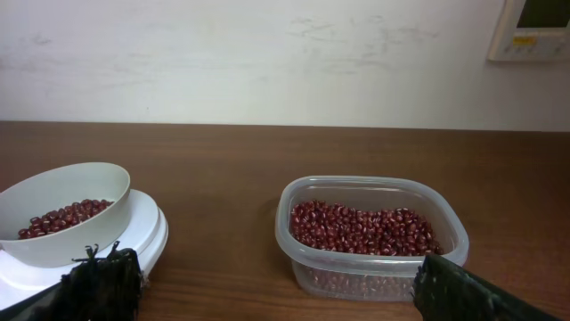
The camera is separated from the pale wall at [223, 53] by 57 centimetres.
In camera coordinates, pixel [371, 265] has a depth of 22 centimetres.
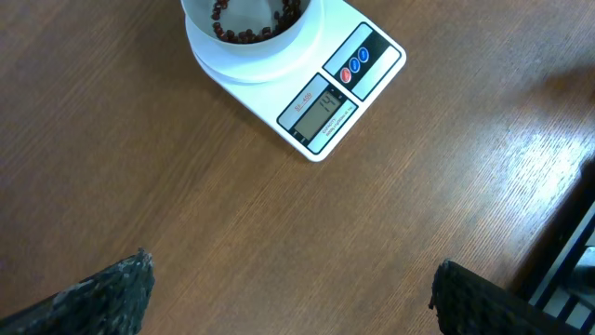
The camera is separated from pixel [99, 86] by 35 centimetres.
In camera coordinates, the scale at [307, 84] has a depth of 31 centimetres.
